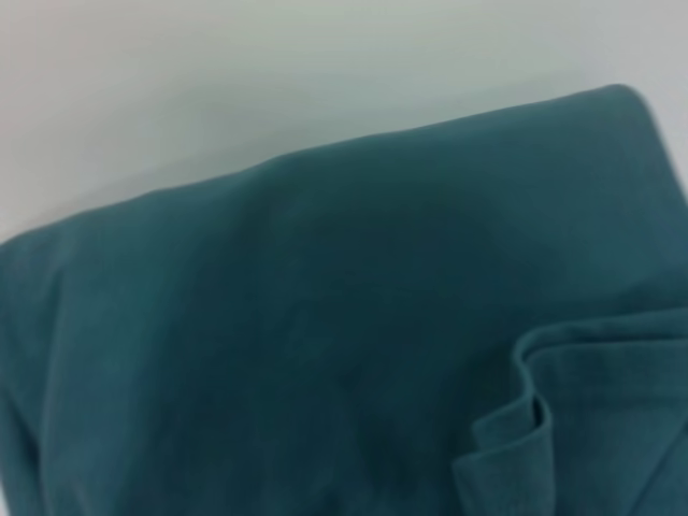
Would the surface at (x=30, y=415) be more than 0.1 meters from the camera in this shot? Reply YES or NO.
YES

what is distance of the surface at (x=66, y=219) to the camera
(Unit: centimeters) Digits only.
22.9

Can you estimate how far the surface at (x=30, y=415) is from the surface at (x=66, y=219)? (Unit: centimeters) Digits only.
6.6

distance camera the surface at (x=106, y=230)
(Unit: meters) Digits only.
0.227

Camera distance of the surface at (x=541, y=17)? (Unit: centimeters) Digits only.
31.2

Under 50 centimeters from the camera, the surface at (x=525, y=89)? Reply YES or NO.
YES

